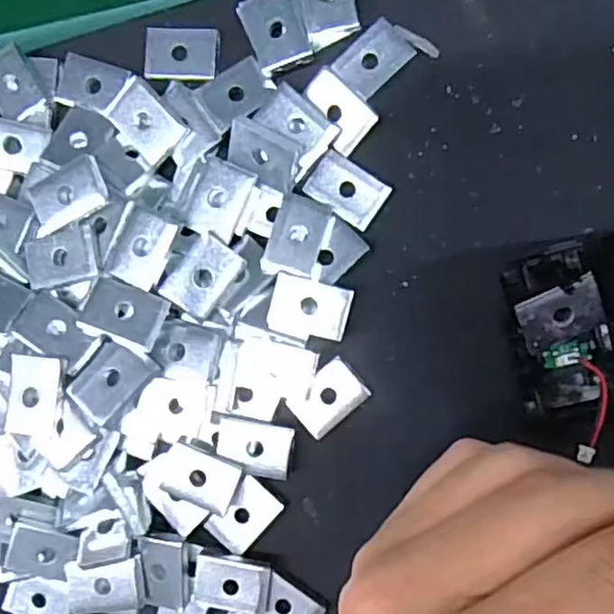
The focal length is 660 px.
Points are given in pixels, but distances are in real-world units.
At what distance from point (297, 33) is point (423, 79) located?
0.161 ft

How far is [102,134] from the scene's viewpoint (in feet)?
0.831

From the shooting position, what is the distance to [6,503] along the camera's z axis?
0.844 feet

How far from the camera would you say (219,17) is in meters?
0.253

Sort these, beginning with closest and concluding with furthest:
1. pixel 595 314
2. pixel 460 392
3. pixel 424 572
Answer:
pixel 424 572 → pixel 595 314 → pixel 460 392

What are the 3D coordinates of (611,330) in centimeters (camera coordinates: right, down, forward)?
(10.8, 0.8, 23.2)

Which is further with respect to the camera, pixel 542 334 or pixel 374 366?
pixel 374 366

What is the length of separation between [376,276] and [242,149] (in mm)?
69

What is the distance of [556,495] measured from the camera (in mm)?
150

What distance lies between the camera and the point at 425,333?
0.809 feet

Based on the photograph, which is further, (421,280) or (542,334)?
(421,280)

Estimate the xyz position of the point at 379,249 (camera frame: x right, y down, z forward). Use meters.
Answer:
(0.027, -0.022, 0.246)

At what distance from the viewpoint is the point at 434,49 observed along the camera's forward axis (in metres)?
0.243

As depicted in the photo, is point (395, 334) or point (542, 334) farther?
point (395, 334)

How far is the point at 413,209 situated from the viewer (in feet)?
0.805

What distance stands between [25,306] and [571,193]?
0.203m

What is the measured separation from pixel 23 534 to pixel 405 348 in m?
0.163

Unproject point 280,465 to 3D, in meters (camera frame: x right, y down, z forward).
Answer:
(-0.010, 0.059, 0.244)

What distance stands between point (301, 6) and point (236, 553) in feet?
0.676

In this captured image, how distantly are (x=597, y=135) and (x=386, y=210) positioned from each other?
0.080 metres

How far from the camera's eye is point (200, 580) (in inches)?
9.84

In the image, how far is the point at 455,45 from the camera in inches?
9.54

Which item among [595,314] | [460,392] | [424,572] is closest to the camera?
[424,572]
